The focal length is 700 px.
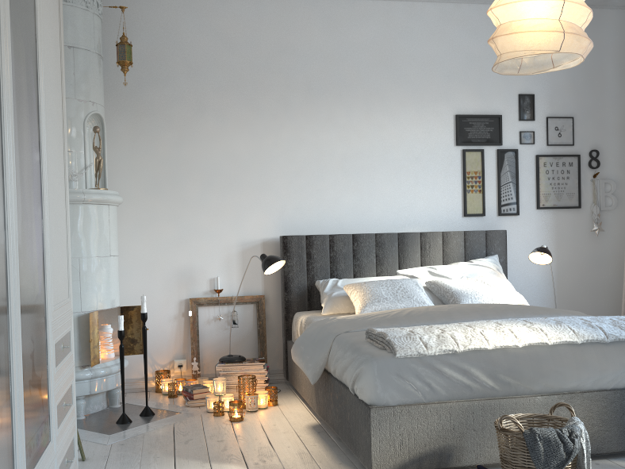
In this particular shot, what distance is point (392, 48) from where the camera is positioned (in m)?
5.22

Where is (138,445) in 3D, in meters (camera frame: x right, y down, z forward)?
(-0.88, 1.07, 3.51)

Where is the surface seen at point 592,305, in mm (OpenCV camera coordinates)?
(2191, 553, 5525)

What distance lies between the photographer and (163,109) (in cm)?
488

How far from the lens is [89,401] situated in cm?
416

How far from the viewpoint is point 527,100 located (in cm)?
542

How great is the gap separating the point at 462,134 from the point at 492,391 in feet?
8.99

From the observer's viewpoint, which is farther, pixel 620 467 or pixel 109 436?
pixel 109 436

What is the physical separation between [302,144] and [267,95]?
0.42 meters

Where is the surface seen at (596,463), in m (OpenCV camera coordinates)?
(1.25, 1.01, 3.09)

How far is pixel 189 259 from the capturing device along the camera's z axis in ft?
16.1

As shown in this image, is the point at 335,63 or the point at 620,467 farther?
the point at 335,63

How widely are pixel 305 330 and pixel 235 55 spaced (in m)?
2.09

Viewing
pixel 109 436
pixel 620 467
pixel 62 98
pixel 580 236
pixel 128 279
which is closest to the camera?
pixel 62 98

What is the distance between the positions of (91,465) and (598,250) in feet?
13.5

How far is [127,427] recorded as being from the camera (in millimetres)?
3857

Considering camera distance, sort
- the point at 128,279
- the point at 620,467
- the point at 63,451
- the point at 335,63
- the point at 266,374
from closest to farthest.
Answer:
the point at 63,451, the point at 620,467, the point at 266,374, the point at 128,279, the point at 335,63

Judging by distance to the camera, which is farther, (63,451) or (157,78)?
(157,78)

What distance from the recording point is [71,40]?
4114 millimetres

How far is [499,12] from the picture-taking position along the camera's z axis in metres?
2.35

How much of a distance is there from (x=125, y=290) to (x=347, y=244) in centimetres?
158

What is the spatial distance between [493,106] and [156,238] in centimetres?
269

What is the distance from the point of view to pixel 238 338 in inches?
195
